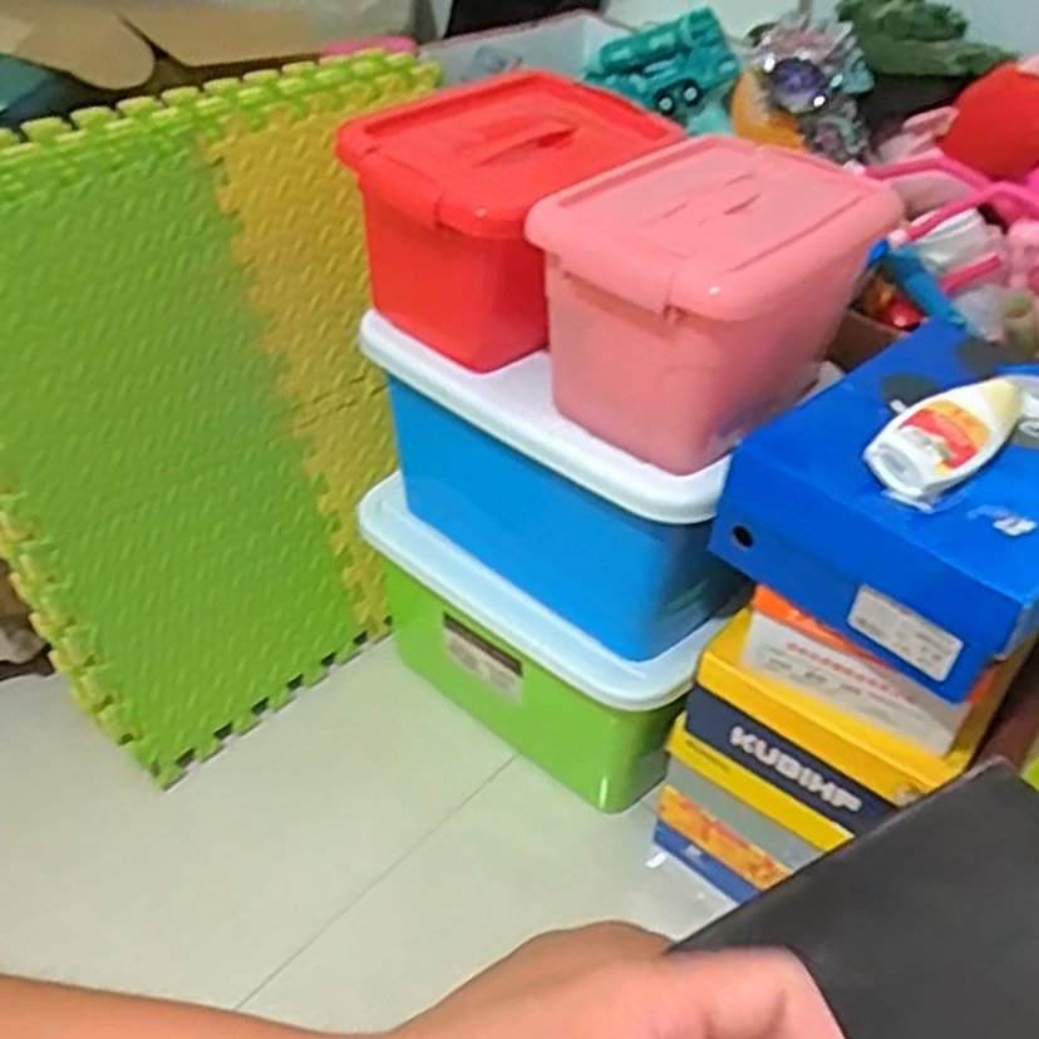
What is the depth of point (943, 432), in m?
0.649
